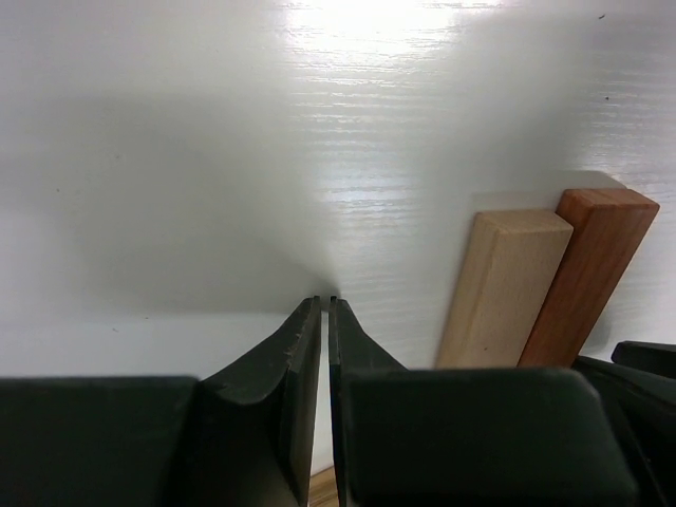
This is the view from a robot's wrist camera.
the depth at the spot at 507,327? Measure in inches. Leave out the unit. 6
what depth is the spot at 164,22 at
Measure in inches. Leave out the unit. 4
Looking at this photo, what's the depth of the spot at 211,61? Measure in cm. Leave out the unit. 10
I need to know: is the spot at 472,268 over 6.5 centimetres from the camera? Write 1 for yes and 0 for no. 1
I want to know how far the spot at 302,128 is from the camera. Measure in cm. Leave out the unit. 11
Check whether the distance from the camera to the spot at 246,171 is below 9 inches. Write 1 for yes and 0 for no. 1
